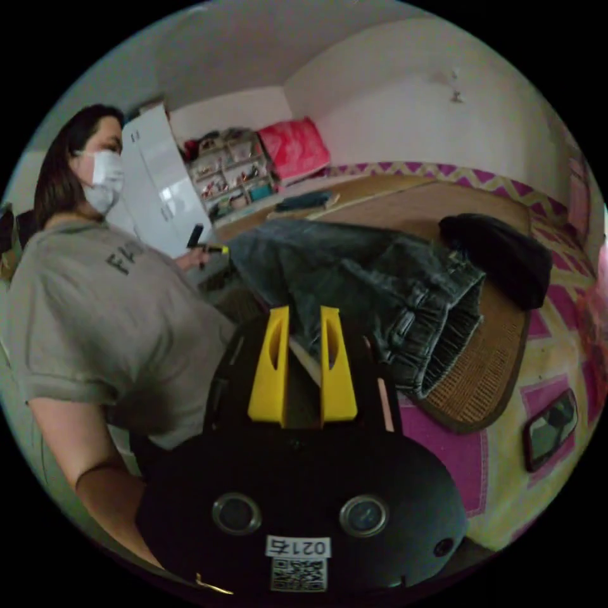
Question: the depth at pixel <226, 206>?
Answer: approx. 2.79 m

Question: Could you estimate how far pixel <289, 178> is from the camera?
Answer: approx. 2.65 m

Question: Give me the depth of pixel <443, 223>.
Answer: approx. 0.49 m

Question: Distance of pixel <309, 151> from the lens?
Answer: approx. 2.44 m

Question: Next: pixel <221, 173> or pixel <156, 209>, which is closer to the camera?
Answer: pixel <156, 209>

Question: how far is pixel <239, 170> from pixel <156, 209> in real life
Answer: approx. 1.63 m

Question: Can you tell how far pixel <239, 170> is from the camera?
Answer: approx. 2.59 m

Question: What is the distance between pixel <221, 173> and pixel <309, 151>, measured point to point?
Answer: approx. 1.62 m

